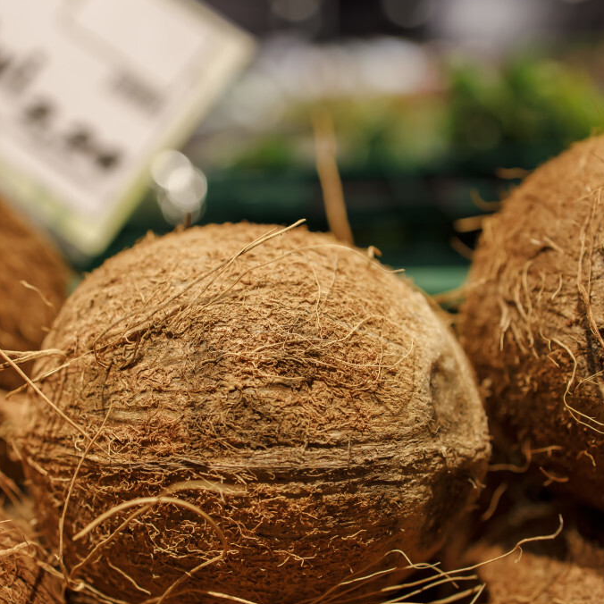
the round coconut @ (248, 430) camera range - 204 mm
